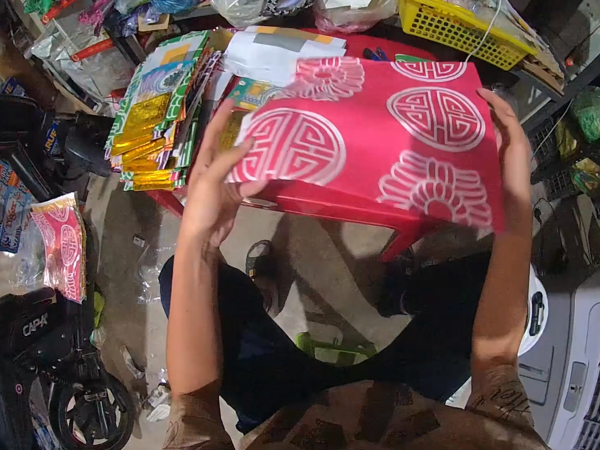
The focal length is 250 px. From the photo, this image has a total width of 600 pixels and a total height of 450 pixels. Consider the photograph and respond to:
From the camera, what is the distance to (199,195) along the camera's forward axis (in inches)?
9.73

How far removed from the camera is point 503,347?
239mm

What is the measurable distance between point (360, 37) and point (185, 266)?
1.795 feet

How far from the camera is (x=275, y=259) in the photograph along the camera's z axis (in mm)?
809

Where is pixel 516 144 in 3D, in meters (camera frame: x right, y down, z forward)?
(0.262, -0.098, 0.210)

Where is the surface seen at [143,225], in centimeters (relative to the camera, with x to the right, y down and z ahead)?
(-61.2, 0.6, 84.6)

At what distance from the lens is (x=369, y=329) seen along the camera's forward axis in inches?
30.09

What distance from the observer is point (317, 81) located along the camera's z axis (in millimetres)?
327

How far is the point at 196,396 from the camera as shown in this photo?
9.83 inches

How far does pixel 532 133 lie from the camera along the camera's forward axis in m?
0.775

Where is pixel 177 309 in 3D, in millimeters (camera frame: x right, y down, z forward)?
(-149, 100, 265)

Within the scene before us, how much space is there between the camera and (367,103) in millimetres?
297

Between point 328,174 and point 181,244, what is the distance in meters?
0.176

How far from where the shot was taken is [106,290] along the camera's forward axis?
2.626 feet

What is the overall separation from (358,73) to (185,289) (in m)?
0.380
